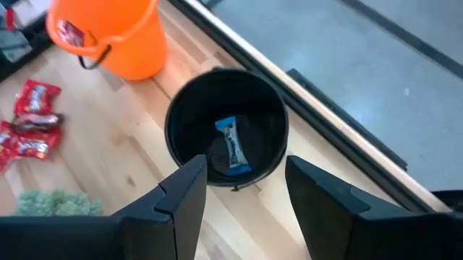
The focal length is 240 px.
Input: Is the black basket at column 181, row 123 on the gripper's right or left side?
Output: left
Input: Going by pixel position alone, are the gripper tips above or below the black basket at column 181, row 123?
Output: below
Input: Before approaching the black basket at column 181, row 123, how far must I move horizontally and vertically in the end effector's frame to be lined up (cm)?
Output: 7.6 centimeters to the left, 4.8 centimeters down
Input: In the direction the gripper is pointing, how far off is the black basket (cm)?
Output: about 19.9 centimeters
